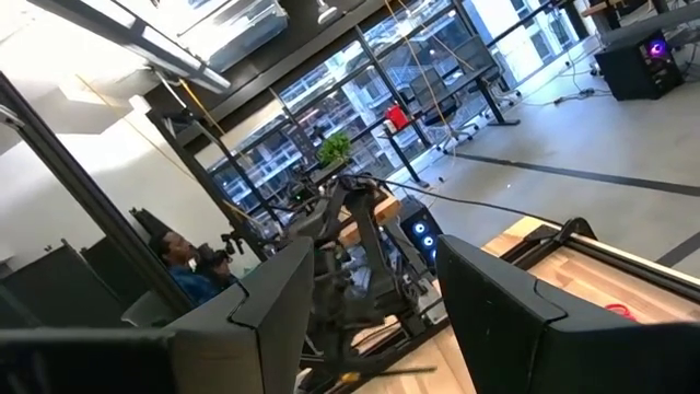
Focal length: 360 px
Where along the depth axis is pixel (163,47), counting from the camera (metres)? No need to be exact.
2.34m
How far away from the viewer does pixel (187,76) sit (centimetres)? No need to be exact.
306cm
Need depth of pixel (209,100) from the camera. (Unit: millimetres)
4183mm
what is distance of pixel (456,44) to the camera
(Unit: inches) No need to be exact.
172in
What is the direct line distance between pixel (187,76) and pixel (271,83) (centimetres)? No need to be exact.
129cm
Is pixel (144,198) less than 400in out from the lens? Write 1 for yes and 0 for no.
1
